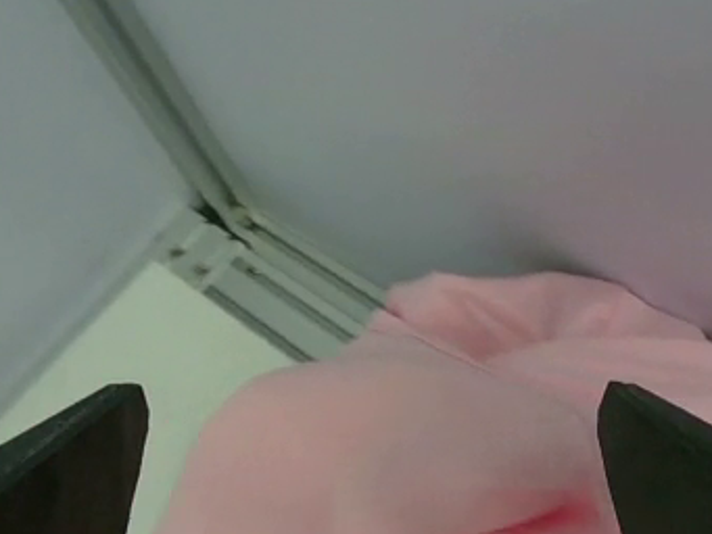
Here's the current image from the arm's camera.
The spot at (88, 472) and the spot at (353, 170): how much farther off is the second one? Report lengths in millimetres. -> My estimate is 366 millimetres.
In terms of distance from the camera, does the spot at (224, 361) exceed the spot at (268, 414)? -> Yes.
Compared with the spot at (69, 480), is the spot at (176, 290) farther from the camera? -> Yes.
